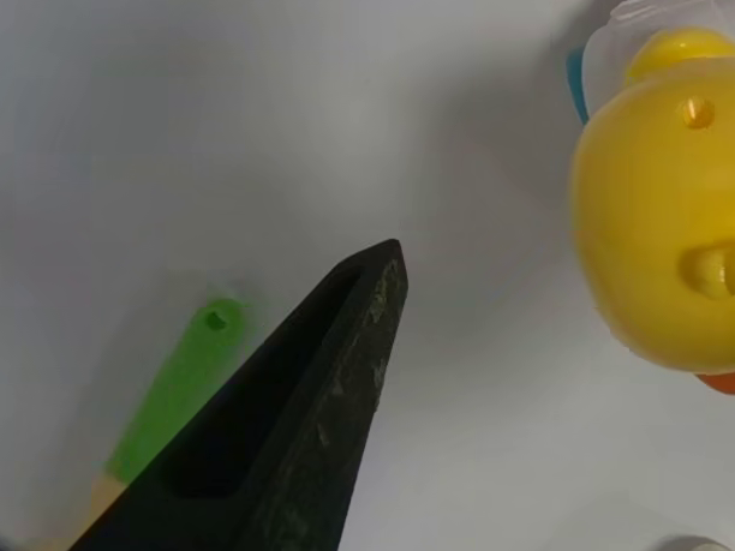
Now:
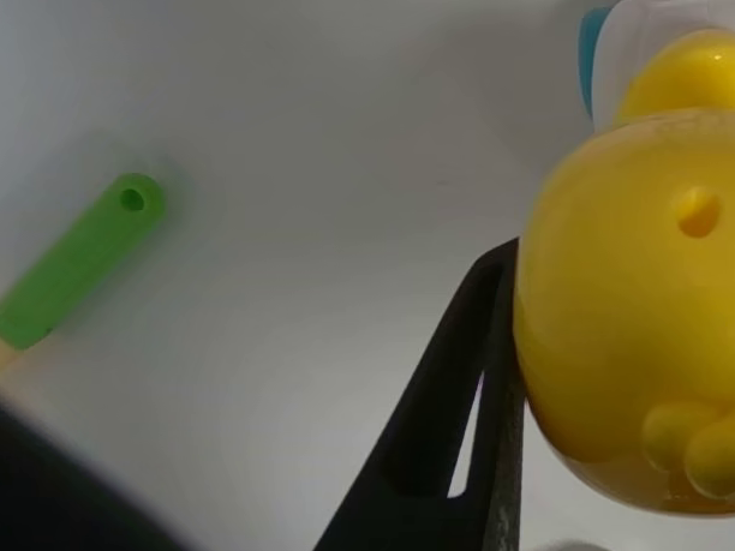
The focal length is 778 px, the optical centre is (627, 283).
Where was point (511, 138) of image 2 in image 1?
[527, 178]
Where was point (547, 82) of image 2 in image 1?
[545, 121]
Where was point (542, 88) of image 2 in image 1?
[542, 127]
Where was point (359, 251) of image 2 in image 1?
[419, 315]
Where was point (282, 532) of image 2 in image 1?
out of view
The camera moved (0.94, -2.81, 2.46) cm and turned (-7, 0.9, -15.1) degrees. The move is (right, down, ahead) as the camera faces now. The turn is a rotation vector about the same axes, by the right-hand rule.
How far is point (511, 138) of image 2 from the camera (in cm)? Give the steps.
Same point in image 1: (527, 178)
Lens distortion: small
Corrected for the turn = (527, 178) rotated by (7, -0.9, 15.1) degrees = (556, 55)
Disparity in y = 55 - 138 = -83 px
Pixels from centre = 55 - 283 = -228 px
Depth = (focal length * move down - pixels from centre * move ahead) / disparity = (778 * (-2.81) - (-228) * 2.46) / (-83) = (-2186.18 - (-560.88)) / (-83) = -1625.3 / (-83) = 19.6 cm
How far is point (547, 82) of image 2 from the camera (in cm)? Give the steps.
Same point in image 1: (545, 121)
Lens distortion: small
Corrected for the turn = (545, 121) rotated by (7, -0.9, 15.1) degrees = (589, 1)
Disparity in y = 1 - 82 = -81 px
Pixels from centre = 1 - 283 = -282 px
Depth = (focal length * move down - pixels from centre * move ahead) / disparity = (778 * (-2.81) - (-282) * 2.46) / (-81) = (-2186.18 - (-693.72)) / (-81) = -1492.46 / (-81) = 18.4 cm
